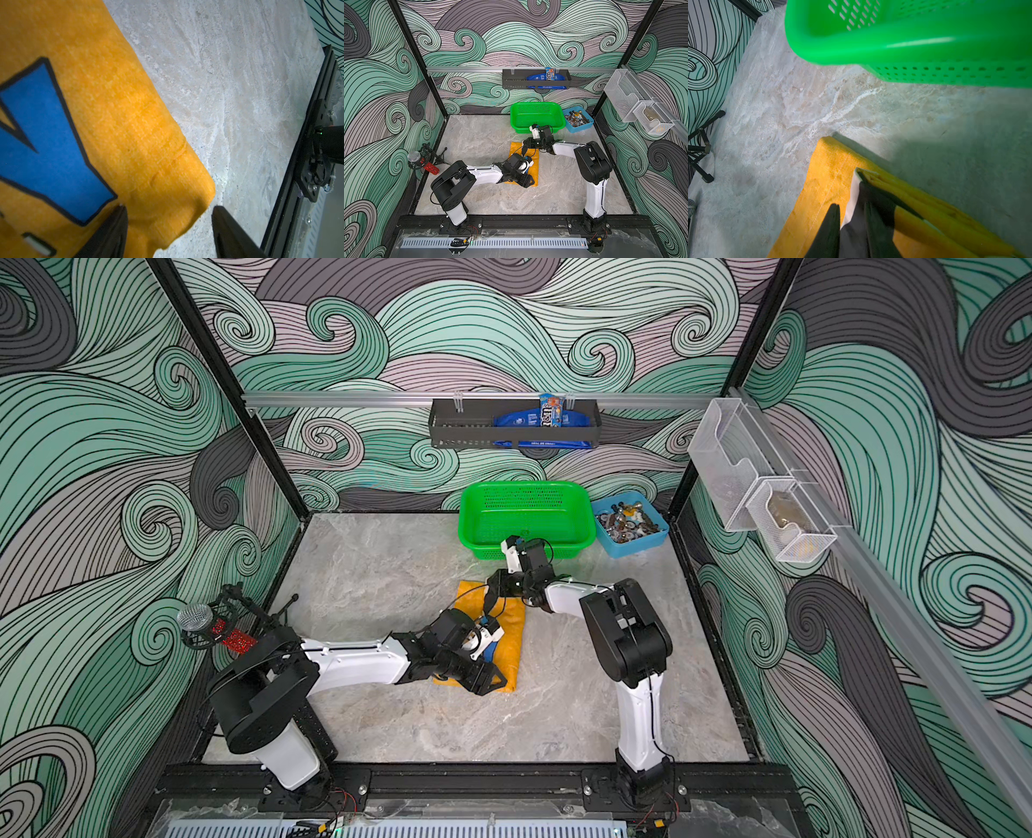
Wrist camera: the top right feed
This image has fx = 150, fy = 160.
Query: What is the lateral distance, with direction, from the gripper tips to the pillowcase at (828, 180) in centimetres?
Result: 2.1 cm left.
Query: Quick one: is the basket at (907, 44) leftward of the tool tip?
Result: No.
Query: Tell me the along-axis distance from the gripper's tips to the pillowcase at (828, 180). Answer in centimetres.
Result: 5.8 cm.
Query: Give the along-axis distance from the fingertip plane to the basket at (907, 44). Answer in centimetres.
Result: 0.6 cm.
